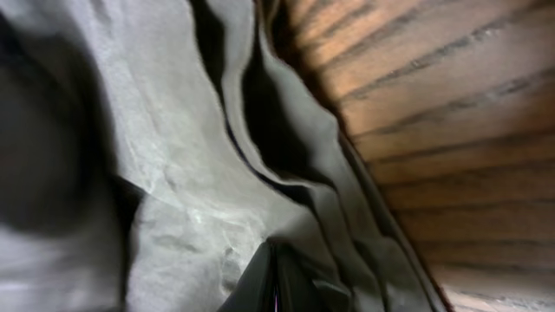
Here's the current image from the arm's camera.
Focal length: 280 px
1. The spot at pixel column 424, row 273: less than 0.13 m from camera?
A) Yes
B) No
A)
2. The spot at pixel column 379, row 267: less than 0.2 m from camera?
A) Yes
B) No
A)
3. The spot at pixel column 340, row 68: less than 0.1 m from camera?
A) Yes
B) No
A)
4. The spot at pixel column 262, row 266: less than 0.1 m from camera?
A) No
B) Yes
B)
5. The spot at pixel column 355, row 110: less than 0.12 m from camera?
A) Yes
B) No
A)
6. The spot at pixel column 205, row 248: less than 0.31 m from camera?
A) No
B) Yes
B)
